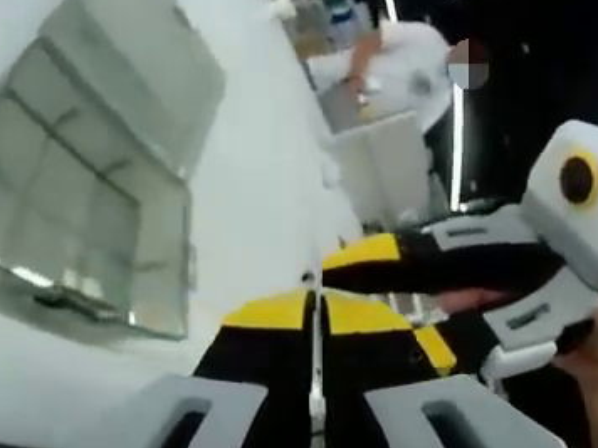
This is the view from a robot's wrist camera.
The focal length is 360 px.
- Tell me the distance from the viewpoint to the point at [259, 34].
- 0.784 m
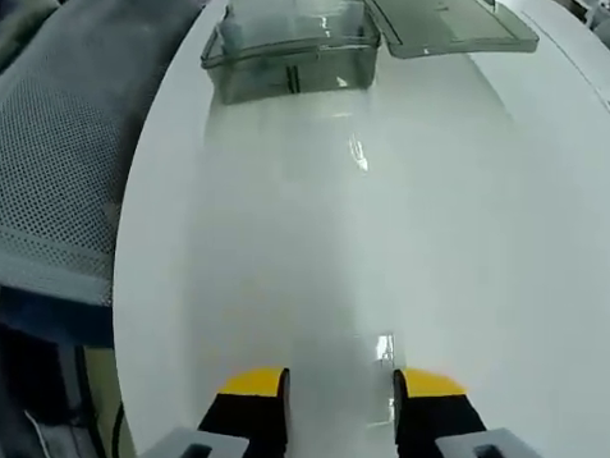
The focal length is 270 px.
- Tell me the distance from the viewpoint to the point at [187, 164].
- 0.170 m
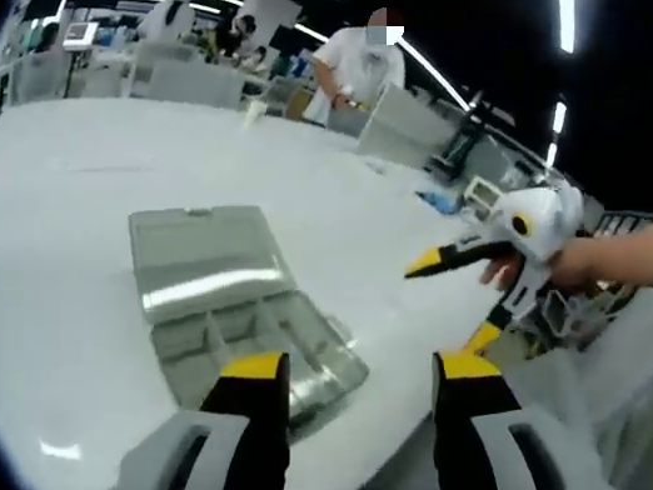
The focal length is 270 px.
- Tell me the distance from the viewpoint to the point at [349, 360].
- 0.232 m
